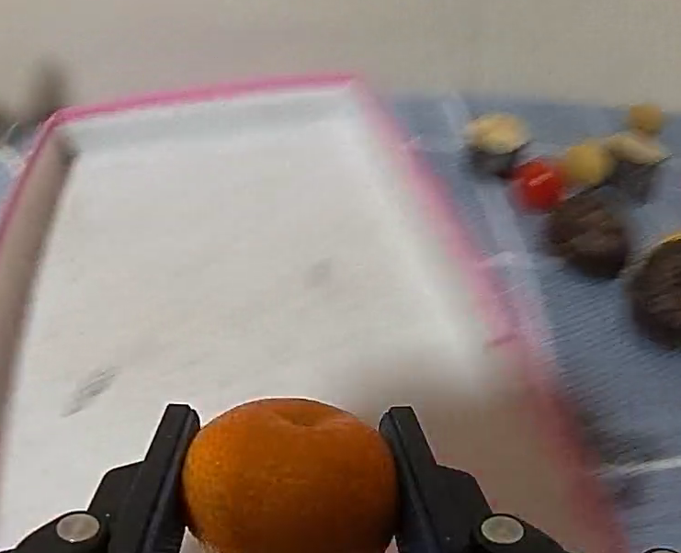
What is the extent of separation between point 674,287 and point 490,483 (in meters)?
0.108

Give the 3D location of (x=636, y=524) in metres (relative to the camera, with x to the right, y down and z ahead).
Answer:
(0.101, 0.082, 0.158)

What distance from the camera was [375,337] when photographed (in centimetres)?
21.8

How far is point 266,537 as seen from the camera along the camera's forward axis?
8.4 cm

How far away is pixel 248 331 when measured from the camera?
0.219m

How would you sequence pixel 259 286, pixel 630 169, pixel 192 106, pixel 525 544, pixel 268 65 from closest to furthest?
pixel 525 544 < pixel 259 286 < pixel 630 169 < pixel 192 106 < pixel 268 65

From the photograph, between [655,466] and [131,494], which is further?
[655,466]

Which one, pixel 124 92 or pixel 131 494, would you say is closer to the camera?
pixel 131 494

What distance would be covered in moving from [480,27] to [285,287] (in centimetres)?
25.1

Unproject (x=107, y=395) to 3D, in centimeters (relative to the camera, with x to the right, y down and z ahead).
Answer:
(-8.5, 4.4, 19.2)

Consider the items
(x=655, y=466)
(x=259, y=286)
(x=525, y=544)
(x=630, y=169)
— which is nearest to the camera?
(x=525, y=544)

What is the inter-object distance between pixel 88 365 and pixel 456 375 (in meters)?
0.140

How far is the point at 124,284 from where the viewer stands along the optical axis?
237mm

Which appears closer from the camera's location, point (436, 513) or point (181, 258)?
point (436, 513)

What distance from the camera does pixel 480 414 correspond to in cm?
19.1

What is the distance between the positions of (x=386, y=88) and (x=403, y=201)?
6.20 inches

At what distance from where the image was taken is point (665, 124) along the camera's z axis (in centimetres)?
38.8

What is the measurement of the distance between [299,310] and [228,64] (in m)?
0.224

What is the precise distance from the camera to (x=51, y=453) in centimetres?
17.2

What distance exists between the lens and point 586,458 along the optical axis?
0.584ft

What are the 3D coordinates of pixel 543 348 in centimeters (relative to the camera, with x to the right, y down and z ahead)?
(8.2, 2.9, 21.7)

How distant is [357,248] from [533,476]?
0.428 feet

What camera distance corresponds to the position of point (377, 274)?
9.63 inches
